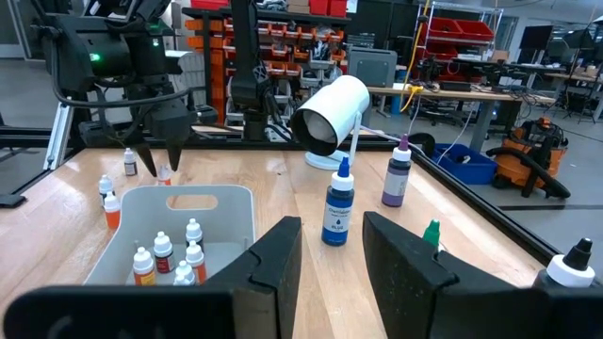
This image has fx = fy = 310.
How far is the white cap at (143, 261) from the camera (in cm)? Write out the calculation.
Physical span ~ 2.4 cm
Opposite edges: (143, 248), (143, 273)
Span in pixels = 273 - 248 = 25 px
Distance from the camera = focal length * physical span / span in pixels = 310 * 2.4 / 25 = 29.8 cm
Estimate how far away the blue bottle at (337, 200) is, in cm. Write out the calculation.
Physical span ~ 3.1 cm
Opposite edges: (326, 199), (352, 203)
Span in pixels = sqrt((352 - 326)**2 + (203 - 199)**2) = 26 px
Distance from the camera = focal length * physical span / span in pixels = 310 * 3.1 / 26 = 37.0 cm
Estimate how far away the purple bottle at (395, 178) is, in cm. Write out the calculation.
Physical span ~ 11.1 cm
Opposite edges: (390, 205), (406, 134)
Span in pixels = sqrt((406 - 390)**2 + (205 - 134)**2) = 73 px
Distance from the camera = focal length * physical span / span in pixels = 310 * 11.1 / 73 = 47.1 cm
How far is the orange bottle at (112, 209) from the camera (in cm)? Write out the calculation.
Physical span ~ 4.6 cm
Opposite edges: (112, 192), (112, 229)
Span in pixels = 229 - 192 = 37 px
Distance from the camera = focal length * physical span / span in pixels = 310 * 4.6 / 37 = 38.5 cm
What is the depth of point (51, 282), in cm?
29.5
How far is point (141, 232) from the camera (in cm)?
33.7
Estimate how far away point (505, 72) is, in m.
2.90
